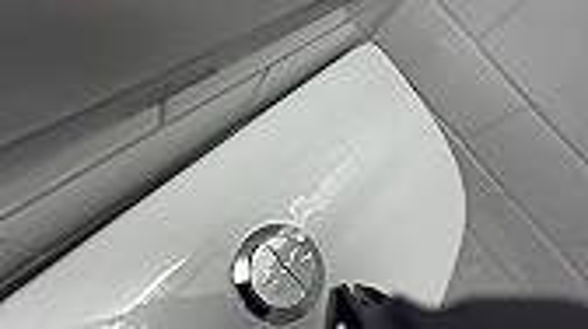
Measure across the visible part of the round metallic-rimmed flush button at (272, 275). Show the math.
Physical span ≈ 5.7 cm
Opposite edges: (240, 292), (318, 253)
Span in the image = √((318 − 240)² + (292 − 253)²) = 87 px
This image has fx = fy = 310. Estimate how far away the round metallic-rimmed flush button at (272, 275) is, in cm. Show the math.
Distance = focal length × physical span / span in the image = 310 × 5.7 / 87 = 20.3 cm
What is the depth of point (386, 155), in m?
0.270
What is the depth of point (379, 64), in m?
0.312
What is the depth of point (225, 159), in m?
0.218
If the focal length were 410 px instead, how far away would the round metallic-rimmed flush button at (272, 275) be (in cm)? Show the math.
Distance = focal length × physical span / span in the image = 410 × 5.7 / 87 = 26.9 cm
